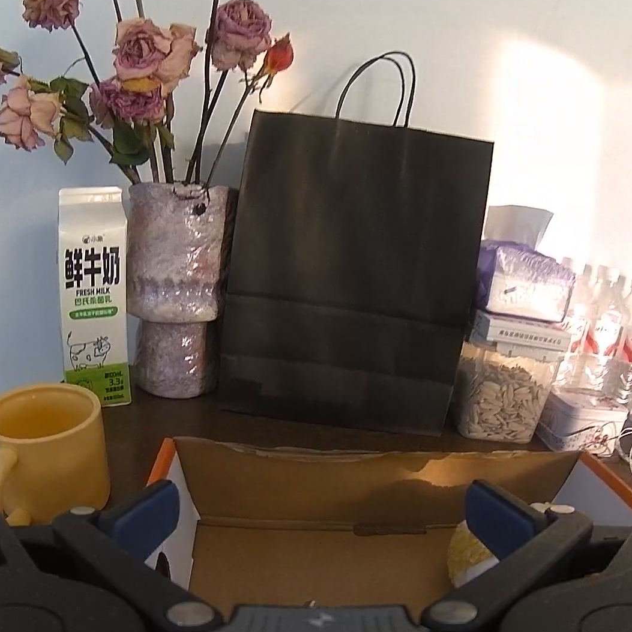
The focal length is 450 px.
Distance of the tall black paper bag located at <356, 273> from the lens? Measure in centimetres.
Answer:
Approximately 45.0 cm.
For a two-finger grasp, how wide is the tall black paper bag located at <356, 273>? Measure in centimetres.
Answer:
About 25.5 cm.
How far are the tall black paper bag located at <356, 273> and the yellow ceramic mug located at <44, 447> from each other? Measure in centimetres.
Answer:
Close to 33.2 cm.
Report the depth value at the yellow ceramic mug located at <44, 447>. Measure in centimetres.
Answer:
It's roughly 24.3 cm from the lens.
